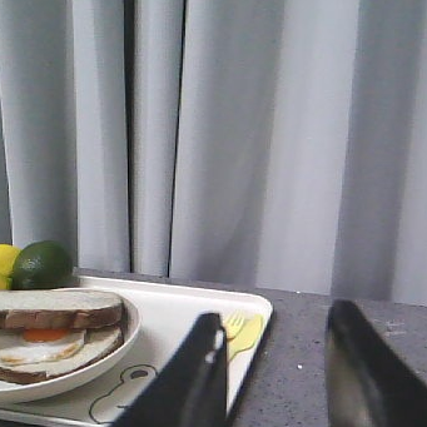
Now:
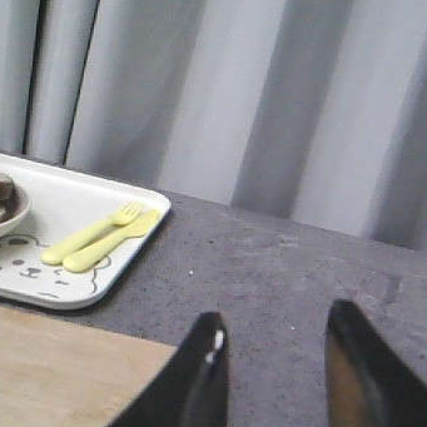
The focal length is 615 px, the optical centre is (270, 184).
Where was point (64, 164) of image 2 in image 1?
[168, 276]
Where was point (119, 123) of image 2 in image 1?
[212, 229]
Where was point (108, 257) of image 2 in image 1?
hidden
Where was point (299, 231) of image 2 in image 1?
[403, 313]
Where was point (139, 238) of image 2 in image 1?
[248, 351]
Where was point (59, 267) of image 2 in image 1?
hidden
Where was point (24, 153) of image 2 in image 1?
[130, 270]
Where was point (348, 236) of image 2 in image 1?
out of view
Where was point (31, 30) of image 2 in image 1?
[123, 159]
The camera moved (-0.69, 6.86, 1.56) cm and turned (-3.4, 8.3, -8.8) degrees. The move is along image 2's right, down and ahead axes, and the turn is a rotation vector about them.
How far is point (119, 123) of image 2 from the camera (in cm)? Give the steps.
Same point in image 1: (212, 229)
Lens distortion: small
With the camera's turn undone = (212, 229) rotated by (3.4, -8.3, 8.8) degrees = (117, 177)
Shift in y = 177 - 123 = 54 px
Pixels from centre = 177 - 184 = -7 px
Depth = (focal length * move down - pixels from centre * move ahead) / shift = (615 * 6.86 - (-7) * 1.56) / 54 = (4218.9 - (-10.92)) / 54 = 4229.82 / 54 = 78.3 cm
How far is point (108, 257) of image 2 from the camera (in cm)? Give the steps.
Same point in image 1: hidden, so can't triangulate
Depth ≈ 57.7 cm
